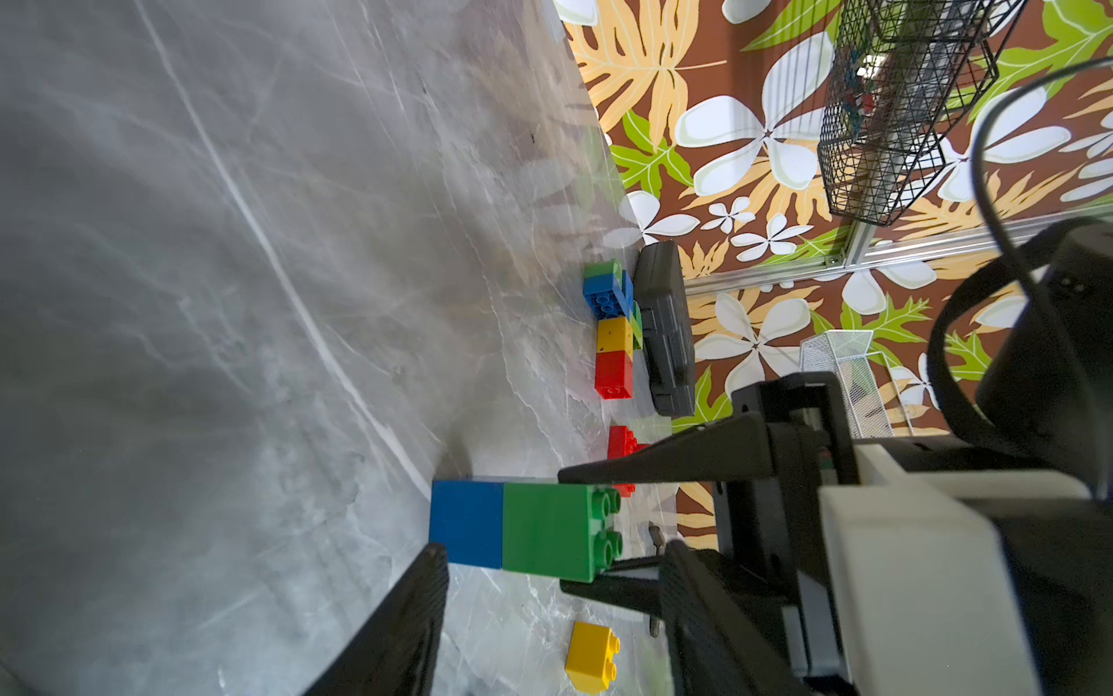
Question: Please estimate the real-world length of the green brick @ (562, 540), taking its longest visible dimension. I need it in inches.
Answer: 1.9 inches.

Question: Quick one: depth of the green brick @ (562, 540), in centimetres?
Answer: 14.7 centimetres.

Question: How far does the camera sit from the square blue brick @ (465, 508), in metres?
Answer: 0.169 metres.

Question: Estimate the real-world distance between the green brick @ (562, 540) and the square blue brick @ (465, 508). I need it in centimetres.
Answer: 4.7 centimetres.

